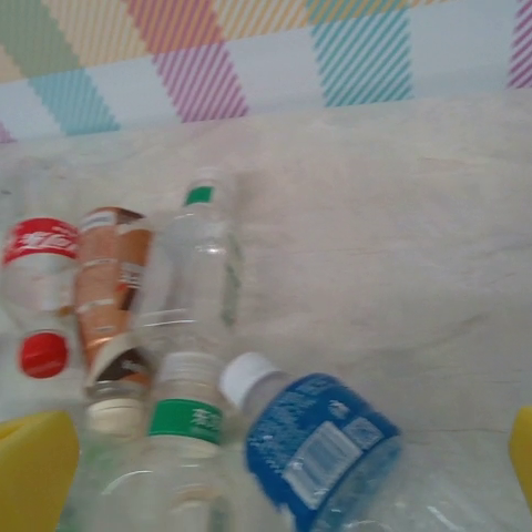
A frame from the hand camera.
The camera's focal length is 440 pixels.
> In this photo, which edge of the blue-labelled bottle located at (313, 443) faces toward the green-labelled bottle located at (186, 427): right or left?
left
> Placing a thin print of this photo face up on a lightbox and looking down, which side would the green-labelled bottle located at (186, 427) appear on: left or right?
left
